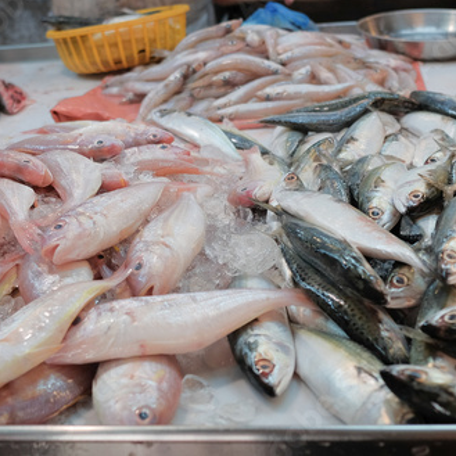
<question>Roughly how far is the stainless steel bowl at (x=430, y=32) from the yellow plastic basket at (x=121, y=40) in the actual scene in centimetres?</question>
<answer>73 cm.</answer>
